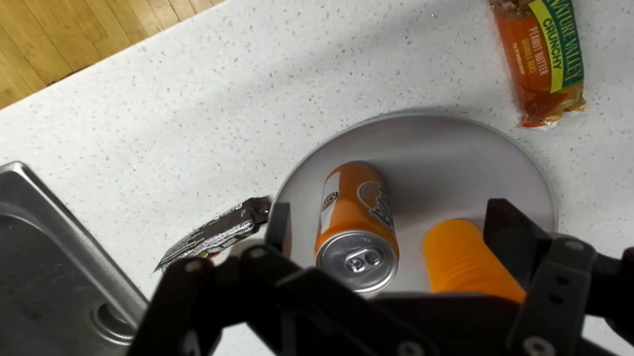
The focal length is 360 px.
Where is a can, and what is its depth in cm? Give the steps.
Position in the image: (356, 218)
Edges: (319, 221), (395, 232)
Apparent size = sqrt((395 - 319)**2 + (232 - 221)**2) = 77 px
Real size ~ 5.2 cm
Distance = focal length * real size / apparent size = 360 * 5.2 / 77 = 24.3 cm
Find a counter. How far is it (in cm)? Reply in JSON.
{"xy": [173, 124], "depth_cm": 31.1}
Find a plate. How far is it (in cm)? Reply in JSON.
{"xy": [460, 168], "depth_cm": 31.4}
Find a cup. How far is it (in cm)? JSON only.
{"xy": [465, 262], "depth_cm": 28.1}
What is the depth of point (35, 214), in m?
0.363
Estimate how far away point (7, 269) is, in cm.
58.1
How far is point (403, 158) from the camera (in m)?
0.312
